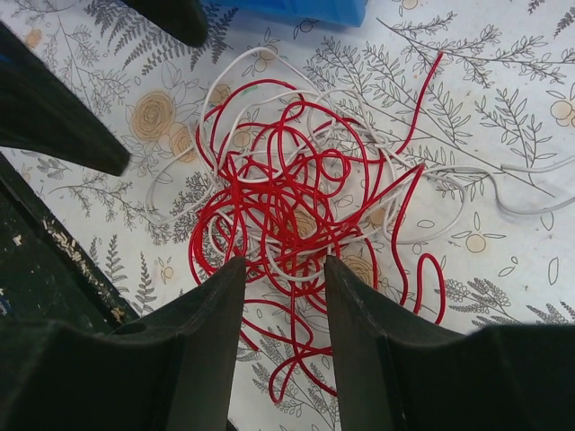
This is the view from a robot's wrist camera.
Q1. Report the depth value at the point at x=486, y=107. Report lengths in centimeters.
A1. 18.3 centimeters

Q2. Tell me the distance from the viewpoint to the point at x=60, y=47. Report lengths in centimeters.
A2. 30.9 centimeters

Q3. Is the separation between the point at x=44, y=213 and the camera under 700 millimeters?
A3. yes

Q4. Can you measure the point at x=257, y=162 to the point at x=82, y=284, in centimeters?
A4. 17.4 centimeters

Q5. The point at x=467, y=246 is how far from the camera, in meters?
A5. 0.178 meters

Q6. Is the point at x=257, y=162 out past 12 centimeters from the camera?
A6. yes

